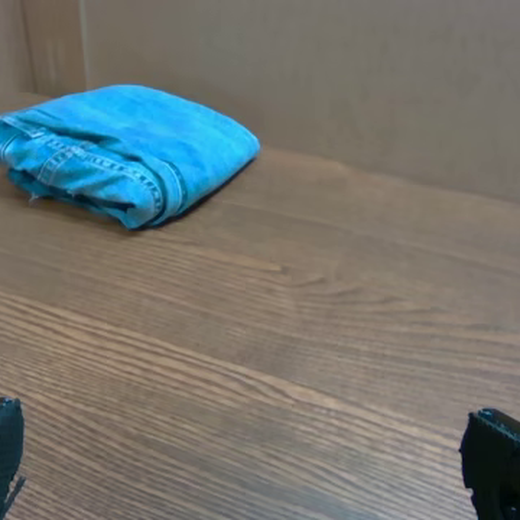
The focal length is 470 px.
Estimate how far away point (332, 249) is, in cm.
44.5
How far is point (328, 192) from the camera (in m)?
0.537
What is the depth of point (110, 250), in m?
0.404
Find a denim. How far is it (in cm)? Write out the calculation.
Pixel: (119, 149)
Endpoints: (7, 113), (220, 184)
Span in pixels = √((220 − 7)² + (184 − 113)²) = 225 px
Real span ≈ 21.2 cm
Distance = focal length × real span / span in pixels = 470 × 21.2 / 225 = 44.3 cm
